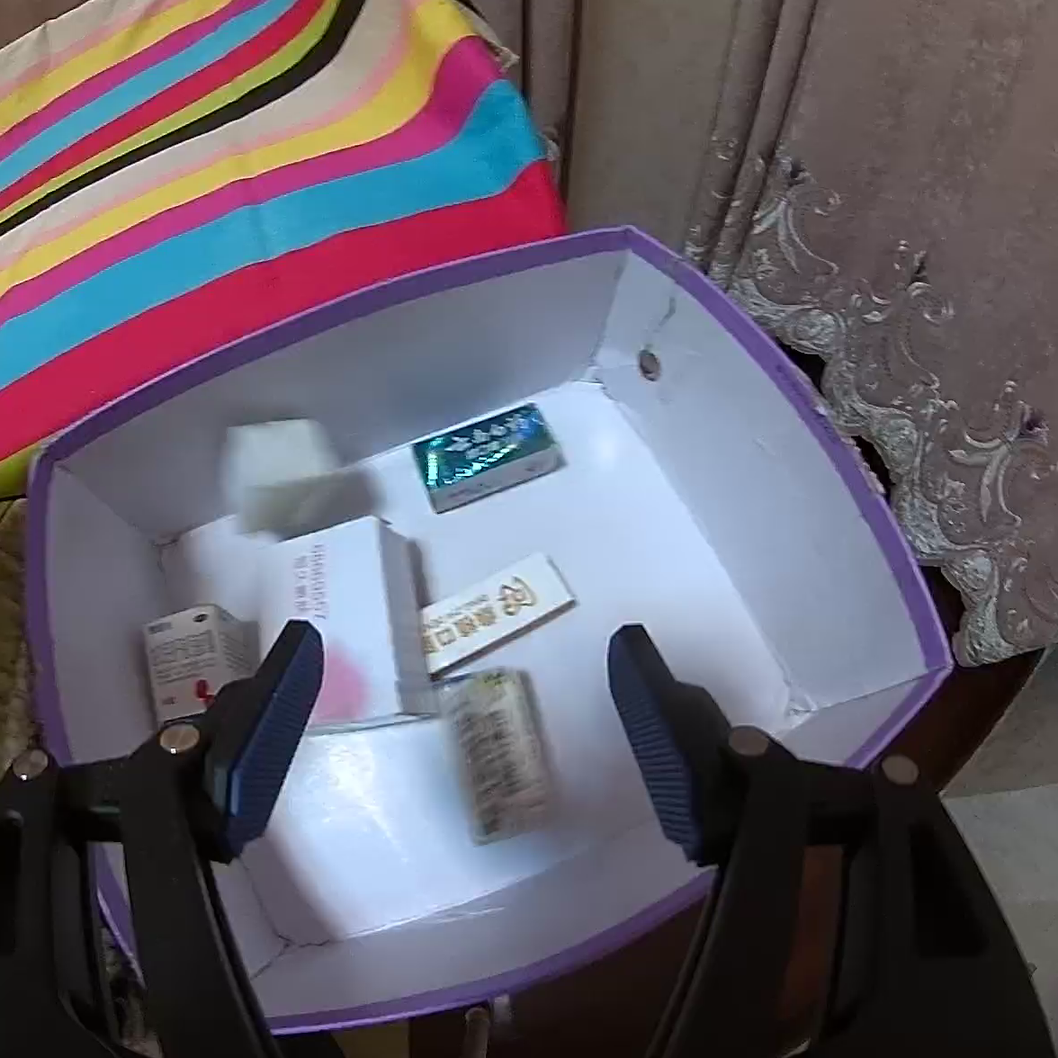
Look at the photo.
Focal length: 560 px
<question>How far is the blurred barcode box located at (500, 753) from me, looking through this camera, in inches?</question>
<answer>Around 8.5 inches.</answer>
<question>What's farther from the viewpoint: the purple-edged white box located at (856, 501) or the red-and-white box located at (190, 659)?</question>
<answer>The red-and-white box lies farther out.</answer>
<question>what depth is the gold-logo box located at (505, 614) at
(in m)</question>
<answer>It's roughly 0.253 metres from the lens.</answer>
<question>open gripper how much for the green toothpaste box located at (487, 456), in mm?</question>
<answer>Maybe 38 millimetres.</answer>
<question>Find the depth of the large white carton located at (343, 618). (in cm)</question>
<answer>The large white carton located at (343, 618) sits about 22.4 centimetres away.</answer>
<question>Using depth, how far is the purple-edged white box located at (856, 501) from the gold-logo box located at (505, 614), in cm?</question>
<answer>approx 16.3 centimetres</answer>
